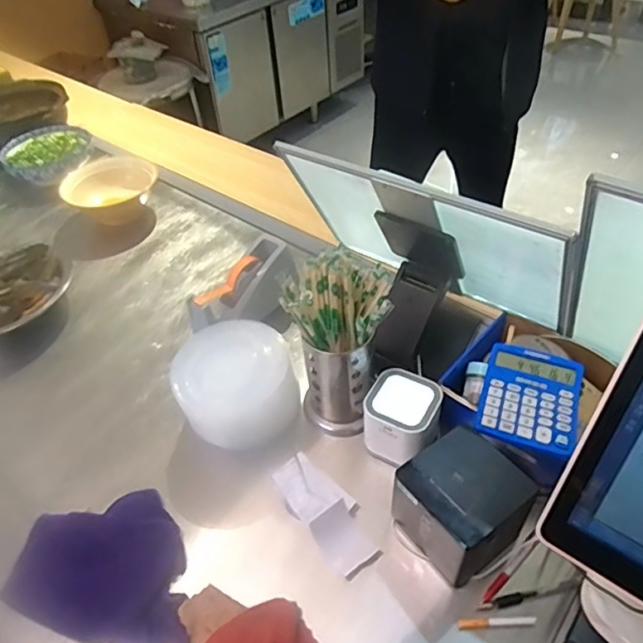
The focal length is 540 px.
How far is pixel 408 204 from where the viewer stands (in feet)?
2.266

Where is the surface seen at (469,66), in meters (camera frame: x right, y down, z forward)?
(0.363, -0.625, 1.336)

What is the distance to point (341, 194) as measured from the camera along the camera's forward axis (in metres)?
0.873

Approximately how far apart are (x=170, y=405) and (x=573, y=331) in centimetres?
60.3

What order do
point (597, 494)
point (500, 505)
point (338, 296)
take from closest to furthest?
point (597, 494)
point (500, 505)
point (338, 296)

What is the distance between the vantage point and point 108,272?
108.9 cm

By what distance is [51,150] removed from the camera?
1301 mm

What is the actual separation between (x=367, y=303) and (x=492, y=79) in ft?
3.113

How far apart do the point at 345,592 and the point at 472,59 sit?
1.218m

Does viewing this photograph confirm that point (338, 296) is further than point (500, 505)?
Yes

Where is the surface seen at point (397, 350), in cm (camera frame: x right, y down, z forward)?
(11.8, 4.6, 84.6)

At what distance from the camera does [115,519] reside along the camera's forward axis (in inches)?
27.88

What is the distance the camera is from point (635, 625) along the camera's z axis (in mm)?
493

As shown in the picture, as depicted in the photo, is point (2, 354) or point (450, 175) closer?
point (2, 354)

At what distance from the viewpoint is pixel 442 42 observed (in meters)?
1.278

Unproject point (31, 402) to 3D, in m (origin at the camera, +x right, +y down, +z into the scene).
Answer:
(-0.467, 0.130, 0.878)

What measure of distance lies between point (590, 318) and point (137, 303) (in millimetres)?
757

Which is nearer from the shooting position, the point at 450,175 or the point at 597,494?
the point at 597,494

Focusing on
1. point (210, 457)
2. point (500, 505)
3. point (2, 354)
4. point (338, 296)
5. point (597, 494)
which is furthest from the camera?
point (2, 354)

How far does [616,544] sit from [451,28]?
3.898 ft

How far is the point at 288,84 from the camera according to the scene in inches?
101.67

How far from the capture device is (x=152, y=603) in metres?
0.631

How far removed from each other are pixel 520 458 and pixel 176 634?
463mm
